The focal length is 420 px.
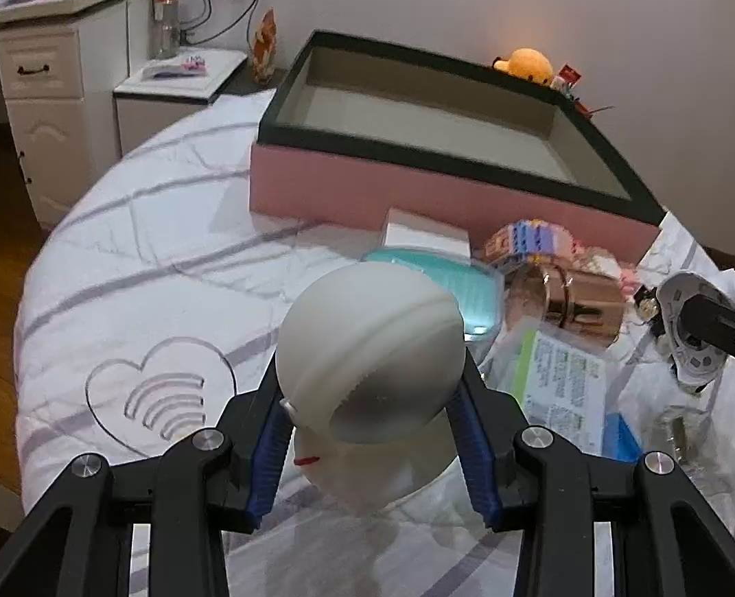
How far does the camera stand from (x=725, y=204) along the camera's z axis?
1587mm

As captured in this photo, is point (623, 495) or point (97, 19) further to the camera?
point (97, 19)

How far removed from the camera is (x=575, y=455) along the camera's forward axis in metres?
0.07

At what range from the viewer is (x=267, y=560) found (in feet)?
0.41

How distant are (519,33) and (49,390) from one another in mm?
1482

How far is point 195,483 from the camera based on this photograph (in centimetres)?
6.7

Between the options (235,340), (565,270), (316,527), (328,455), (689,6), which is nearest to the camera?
(328,455)

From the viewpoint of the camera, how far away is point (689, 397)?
207 millimetres

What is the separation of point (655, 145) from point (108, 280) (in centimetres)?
190.6

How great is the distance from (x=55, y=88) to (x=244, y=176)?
3.031ft

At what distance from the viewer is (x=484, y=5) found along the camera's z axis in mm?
1064

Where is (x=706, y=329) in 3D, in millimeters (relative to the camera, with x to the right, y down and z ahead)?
(152, 19, 146)

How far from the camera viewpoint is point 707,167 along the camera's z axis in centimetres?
144.3

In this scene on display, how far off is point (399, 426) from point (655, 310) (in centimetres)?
24.4

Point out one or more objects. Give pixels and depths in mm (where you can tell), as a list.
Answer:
- rose-gold cylinder (576, 302): 193 mm
- white striped bedcover (136, 237): 207 mm
- desk (33, 4)
- open pink box (446, 155): 219 mm

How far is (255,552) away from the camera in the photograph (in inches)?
4.92

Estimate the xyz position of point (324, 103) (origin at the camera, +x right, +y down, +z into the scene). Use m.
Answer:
(-0.040, -0.179, 0.359)

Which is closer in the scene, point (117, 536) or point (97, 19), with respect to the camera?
point (117, 536)
